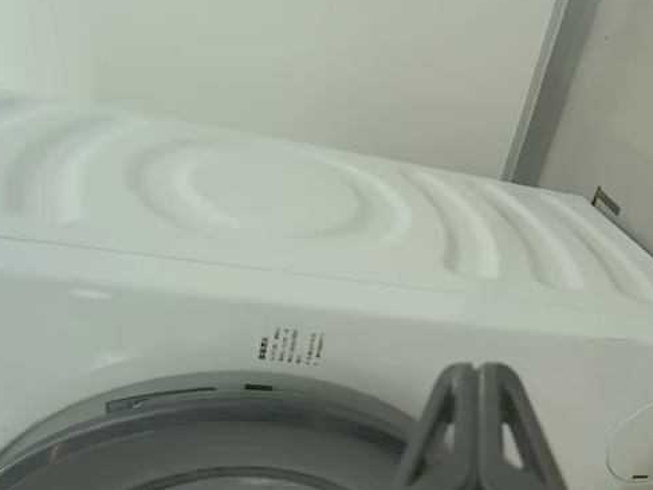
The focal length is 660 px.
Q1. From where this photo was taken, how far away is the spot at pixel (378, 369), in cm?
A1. Approx. 50.1 centimetres

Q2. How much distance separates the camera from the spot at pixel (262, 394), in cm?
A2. Approx. 48.5 centimetres

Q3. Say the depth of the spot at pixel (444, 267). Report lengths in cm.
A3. Approx. 58.7 centimetres

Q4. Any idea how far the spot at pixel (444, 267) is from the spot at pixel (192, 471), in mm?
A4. Approx. 267 millimetres

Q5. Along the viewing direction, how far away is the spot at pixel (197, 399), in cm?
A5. Approx. 47.6 centimetres

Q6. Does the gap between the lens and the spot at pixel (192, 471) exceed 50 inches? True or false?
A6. False

